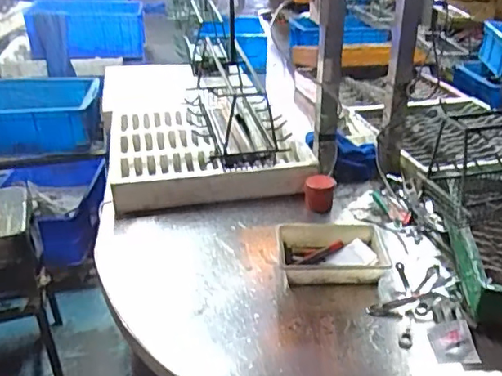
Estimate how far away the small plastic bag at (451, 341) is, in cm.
103.2
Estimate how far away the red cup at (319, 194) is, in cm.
149.1
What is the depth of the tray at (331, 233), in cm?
125.5
